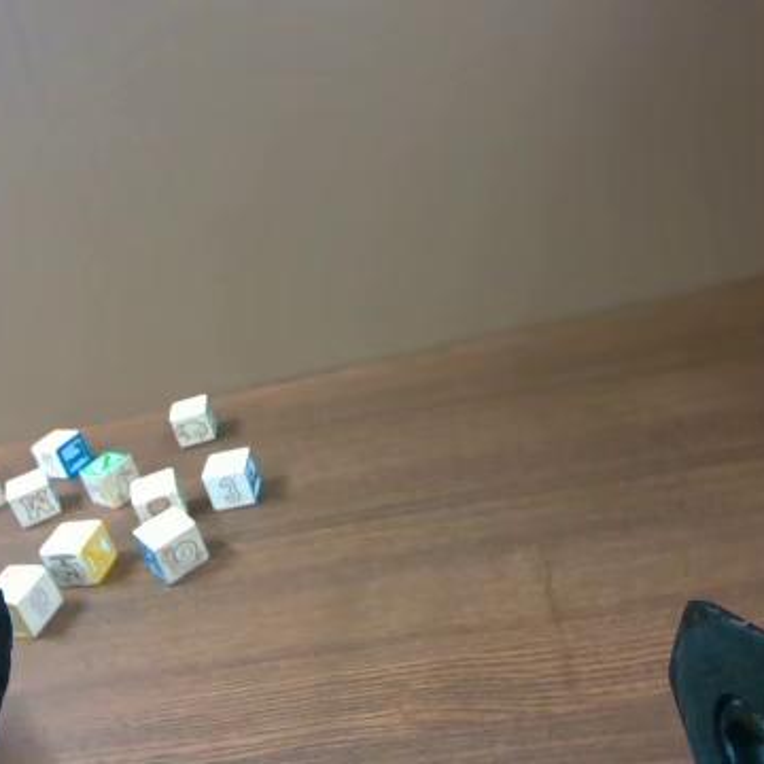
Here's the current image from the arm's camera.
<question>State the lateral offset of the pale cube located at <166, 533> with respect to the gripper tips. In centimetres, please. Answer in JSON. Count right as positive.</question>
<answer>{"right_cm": -10.5}</answer>
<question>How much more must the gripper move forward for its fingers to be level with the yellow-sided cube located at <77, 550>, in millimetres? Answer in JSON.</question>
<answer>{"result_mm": 263}</answer>
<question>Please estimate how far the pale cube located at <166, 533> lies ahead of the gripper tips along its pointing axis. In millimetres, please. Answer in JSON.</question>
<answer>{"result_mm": 260}</answer>
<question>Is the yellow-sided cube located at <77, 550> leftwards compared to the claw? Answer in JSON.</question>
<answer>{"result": true}</answer>
